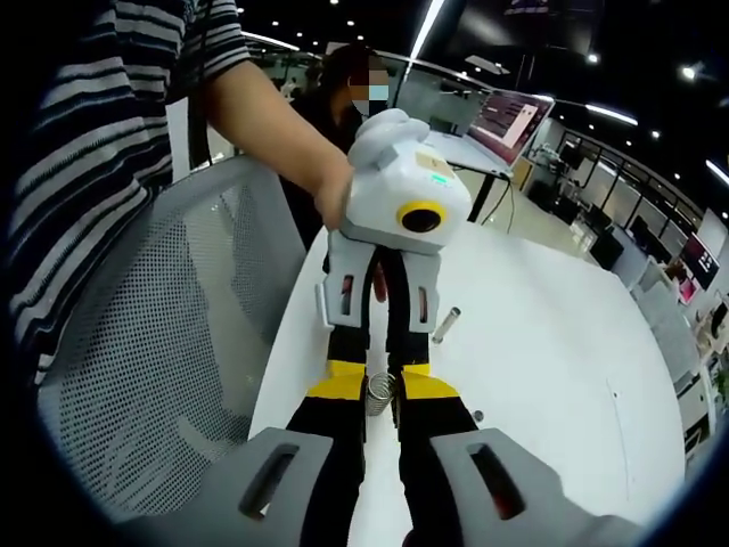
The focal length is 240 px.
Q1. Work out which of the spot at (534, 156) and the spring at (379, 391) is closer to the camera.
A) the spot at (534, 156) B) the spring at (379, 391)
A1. B

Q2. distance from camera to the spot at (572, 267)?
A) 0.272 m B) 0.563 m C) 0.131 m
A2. B

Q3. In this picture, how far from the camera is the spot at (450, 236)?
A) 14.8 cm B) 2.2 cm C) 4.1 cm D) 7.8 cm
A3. A

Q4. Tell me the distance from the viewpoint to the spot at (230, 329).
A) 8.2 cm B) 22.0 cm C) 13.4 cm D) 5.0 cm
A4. B

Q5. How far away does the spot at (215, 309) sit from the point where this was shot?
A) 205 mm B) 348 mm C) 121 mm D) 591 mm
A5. A

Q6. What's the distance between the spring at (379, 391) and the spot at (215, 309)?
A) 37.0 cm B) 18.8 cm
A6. B

